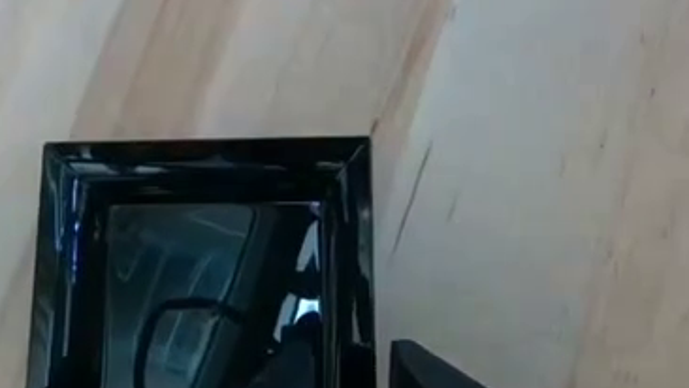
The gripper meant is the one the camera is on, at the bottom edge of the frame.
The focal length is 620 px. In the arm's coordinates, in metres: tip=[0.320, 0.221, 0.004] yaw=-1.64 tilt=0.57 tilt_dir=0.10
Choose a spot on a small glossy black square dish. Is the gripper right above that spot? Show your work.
Small glossy black square dish: pixel (200, 311)
Spot straight below the gripper: (365, 377)
Error right in the picture ≈ -0.031 m
Error up in the picture ≈ 0.013 m
Picture right, in the arm's axes = (cos(yaw), sin(yaw)) = (cos(-1.64), sin(-1.64)) = (-0.069, -0.998)
Picture up, in the arm's axes = (-sin(yaw), cos(yaw)) = (0.998, -0.069)
Move = error right * picture right + error up * picture up = -0.031 * (-0.069, -0.998) + 0.013 * (0.998, -0.069) = (0.015, 0.030) m
New position = tip + move = (0.320, 0.221) + (0.015, 0.030) = (0.335, 0.251) m
Length of the move = sqrt(0.015^2 + 0.030^2) = 0.034 m
Lined up (within 0.02 m)? 0.034 >= 0.02, so no
